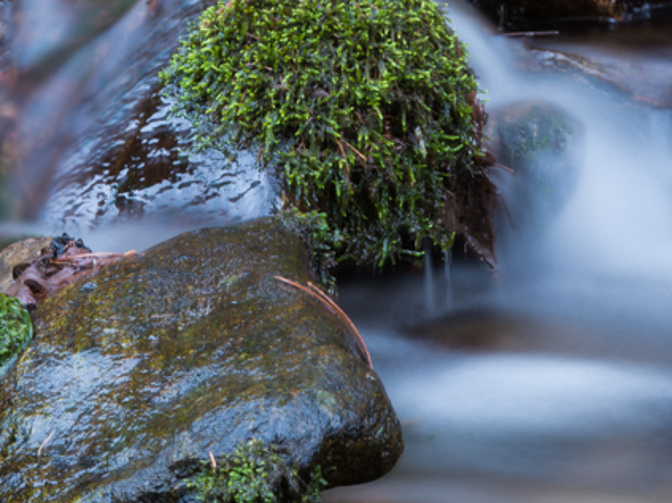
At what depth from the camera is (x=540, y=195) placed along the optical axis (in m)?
4.53

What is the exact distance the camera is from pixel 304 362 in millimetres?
2812

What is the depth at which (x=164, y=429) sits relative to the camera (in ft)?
8.91

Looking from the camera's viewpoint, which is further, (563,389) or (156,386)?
(563,389)

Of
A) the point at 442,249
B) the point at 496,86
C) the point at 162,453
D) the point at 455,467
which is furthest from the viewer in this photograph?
the point at 496,86

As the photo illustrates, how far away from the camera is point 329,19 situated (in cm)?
381

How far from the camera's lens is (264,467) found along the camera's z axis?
8.51 feet

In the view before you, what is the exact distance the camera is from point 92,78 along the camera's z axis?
495 cm

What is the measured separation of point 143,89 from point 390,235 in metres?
1.38

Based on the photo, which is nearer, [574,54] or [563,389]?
[563,389]

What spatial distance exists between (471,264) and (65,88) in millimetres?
2226

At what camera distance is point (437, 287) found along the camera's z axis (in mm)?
4171

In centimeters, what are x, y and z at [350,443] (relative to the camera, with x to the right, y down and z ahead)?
(4, 52, 269)

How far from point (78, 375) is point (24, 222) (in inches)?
59.3

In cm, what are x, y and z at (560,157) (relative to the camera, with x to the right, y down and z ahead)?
(108, -45, 458)

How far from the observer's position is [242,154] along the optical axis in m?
3.91

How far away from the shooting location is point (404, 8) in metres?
3.90

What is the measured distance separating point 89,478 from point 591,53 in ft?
12.1

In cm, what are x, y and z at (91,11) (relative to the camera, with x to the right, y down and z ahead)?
(-133, -132, 545)

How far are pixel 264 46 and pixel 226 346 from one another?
1374mm

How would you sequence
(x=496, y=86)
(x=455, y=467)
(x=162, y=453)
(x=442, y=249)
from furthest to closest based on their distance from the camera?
(x=496, y=86) → (x=442, y=249) → (x=455, y=467) → (x=162, y=453)

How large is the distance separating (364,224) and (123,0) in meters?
2.42
